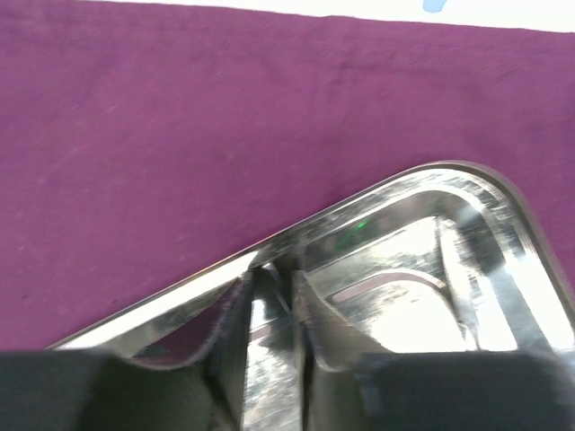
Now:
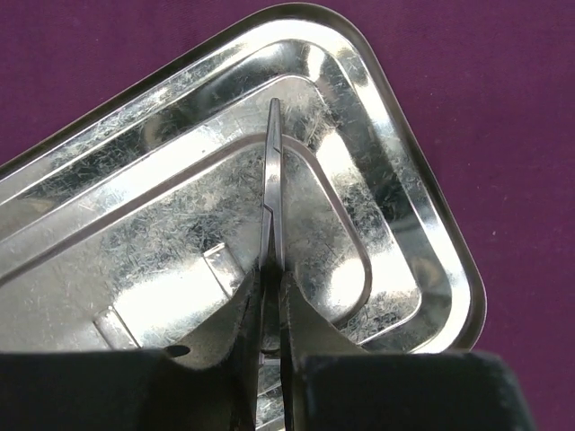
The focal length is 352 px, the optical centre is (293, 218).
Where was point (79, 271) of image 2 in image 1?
hidden
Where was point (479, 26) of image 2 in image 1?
out of view
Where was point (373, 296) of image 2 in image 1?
out of view
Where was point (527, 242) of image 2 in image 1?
out of view
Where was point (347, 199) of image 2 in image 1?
hidden
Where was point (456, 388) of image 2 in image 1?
on the gripper
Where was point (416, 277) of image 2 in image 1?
out of view
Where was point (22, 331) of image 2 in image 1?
out of view
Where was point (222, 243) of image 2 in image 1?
hidden
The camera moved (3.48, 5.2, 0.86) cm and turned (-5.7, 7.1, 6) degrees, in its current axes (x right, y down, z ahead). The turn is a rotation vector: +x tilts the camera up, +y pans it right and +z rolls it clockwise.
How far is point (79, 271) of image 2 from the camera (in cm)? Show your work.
Same point in image 1: hidden, so can't triangulate
Estimated depth ≈ 15.5 cm
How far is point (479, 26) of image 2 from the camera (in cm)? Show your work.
Same point in image 1: out of view, so can't triangulate
Estimated depth ≈ 13.6 cm
